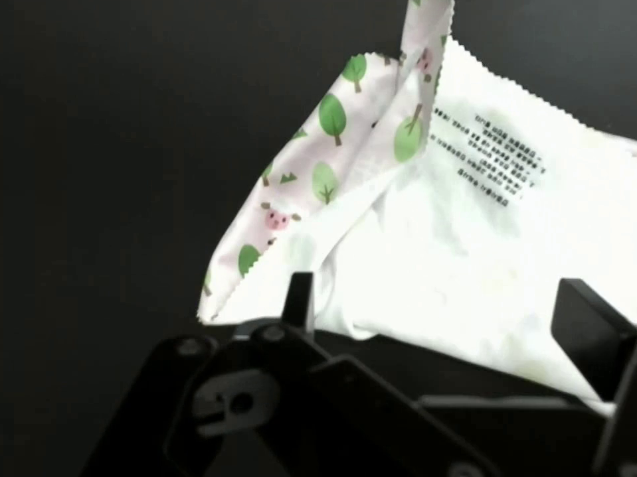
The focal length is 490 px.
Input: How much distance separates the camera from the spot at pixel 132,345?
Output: 268 mm
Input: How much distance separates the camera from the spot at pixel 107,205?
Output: 270 mm
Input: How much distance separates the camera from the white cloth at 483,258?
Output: 211 mm
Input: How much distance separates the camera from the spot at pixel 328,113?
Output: 231 mm
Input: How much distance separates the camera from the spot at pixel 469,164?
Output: 211 mm
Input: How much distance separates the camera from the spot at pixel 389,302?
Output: 222 mm
